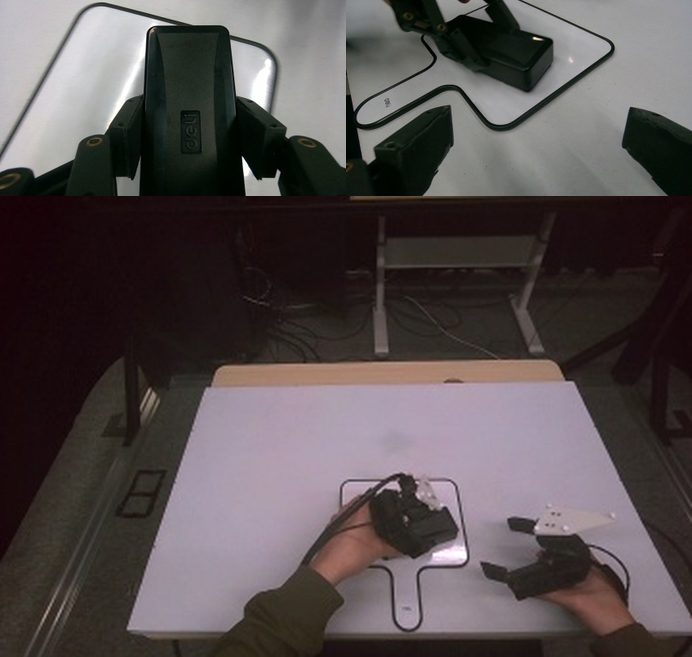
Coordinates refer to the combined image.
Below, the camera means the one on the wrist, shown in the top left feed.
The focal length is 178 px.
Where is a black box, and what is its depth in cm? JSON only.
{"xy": [189, 118], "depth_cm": 8.1}
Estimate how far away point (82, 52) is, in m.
0.140
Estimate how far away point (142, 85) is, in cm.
13.0
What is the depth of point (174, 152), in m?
0.077
